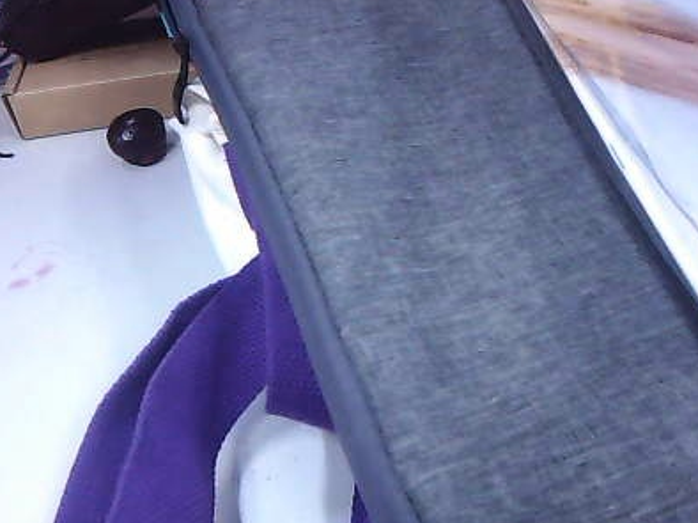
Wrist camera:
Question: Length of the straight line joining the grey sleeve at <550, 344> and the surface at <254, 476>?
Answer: Straight line: 12.2cm.

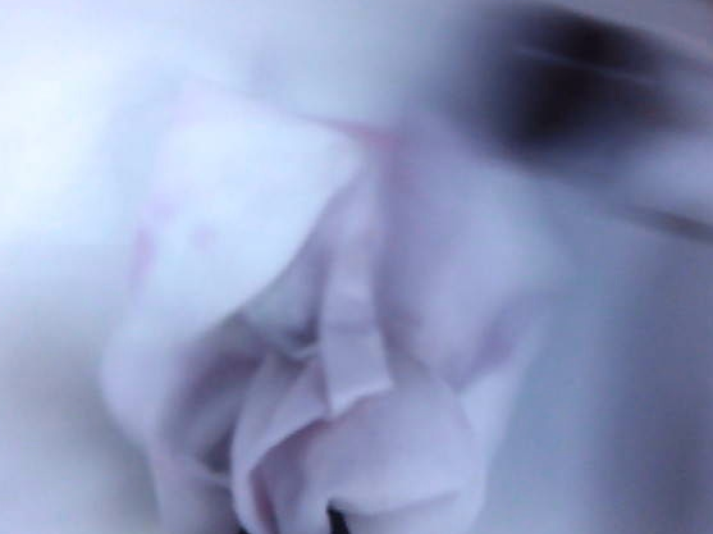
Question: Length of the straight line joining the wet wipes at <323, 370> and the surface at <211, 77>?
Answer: Straight line: 5.6cm.

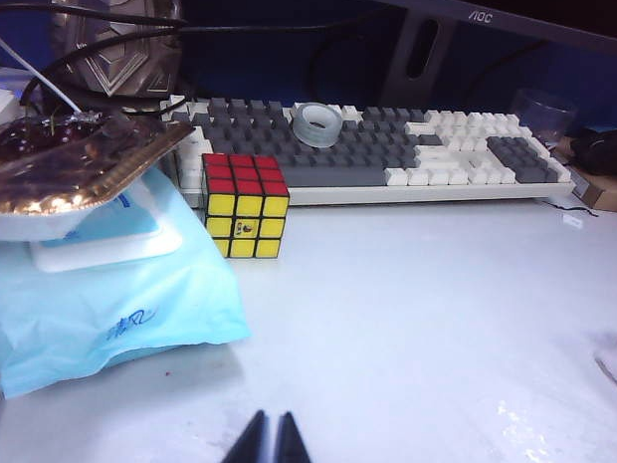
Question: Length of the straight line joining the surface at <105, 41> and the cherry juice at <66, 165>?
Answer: Straight line: 25.0cm.

